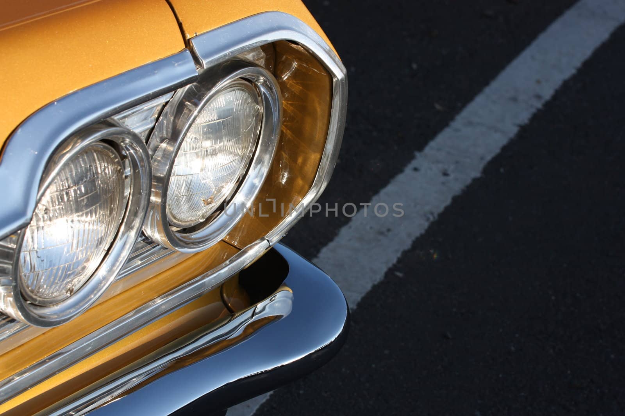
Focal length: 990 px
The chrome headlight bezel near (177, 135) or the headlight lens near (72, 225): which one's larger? Larger one: the chrome headlight bezel.
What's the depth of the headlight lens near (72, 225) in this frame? It's 75.9 cm away.
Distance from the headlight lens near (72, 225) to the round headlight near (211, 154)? Around 14.2 cm.
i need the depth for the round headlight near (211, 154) Around 84.3 cm.
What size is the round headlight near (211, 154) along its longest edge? About 17.0 cm, I think.
